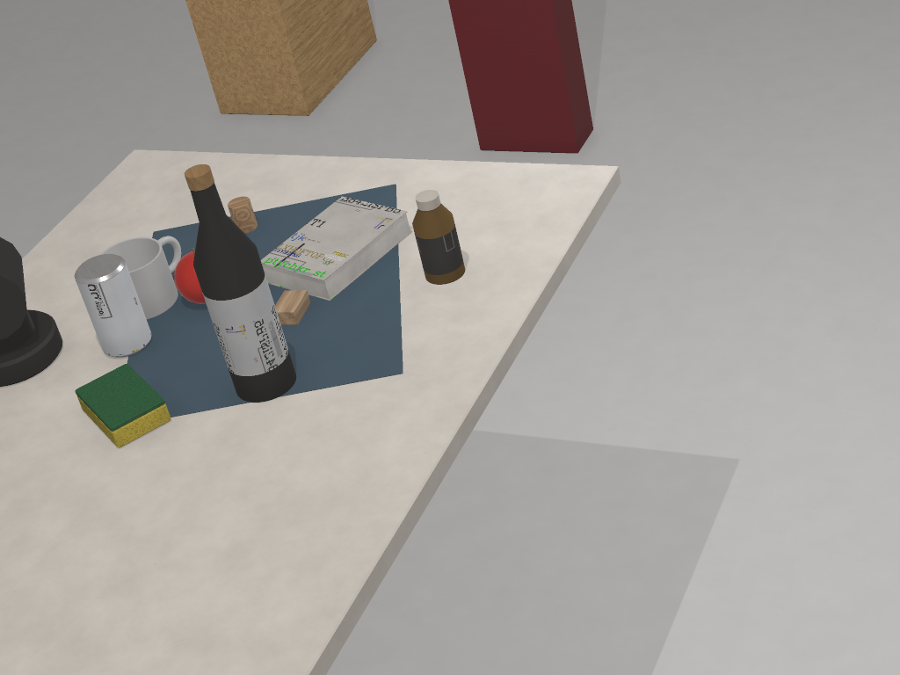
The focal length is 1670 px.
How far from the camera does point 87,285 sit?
208.7 cm

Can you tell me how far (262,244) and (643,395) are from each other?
1.181 meters

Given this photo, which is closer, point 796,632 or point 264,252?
point 264,252

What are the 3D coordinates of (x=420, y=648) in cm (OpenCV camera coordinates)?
(-5.0, 52.8, 283.4)

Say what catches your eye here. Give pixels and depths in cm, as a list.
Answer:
- can [112, 305]: 210.4 cm
- block [292, 306]: 213.4 cm

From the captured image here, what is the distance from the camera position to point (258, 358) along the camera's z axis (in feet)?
6.475

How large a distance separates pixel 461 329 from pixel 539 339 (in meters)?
1.464

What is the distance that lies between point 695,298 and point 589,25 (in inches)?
56.97

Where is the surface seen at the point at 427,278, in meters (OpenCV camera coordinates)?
(-0.029, -0.077, 2.153)

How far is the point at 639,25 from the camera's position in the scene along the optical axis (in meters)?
4.647

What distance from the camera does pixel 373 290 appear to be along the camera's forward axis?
2.165m

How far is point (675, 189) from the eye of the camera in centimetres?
389.4

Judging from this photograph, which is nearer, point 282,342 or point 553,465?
point 282,342

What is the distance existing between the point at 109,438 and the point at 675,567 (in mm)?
1211

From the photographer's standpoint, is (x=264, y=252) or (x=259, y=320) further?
(x=264, y=252)

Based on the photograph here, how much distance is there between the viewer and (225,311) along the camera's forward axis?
1.935 metres

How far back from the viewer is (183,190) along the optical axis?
8.207 ft

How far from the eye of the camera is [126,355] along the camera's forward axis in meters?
2.147
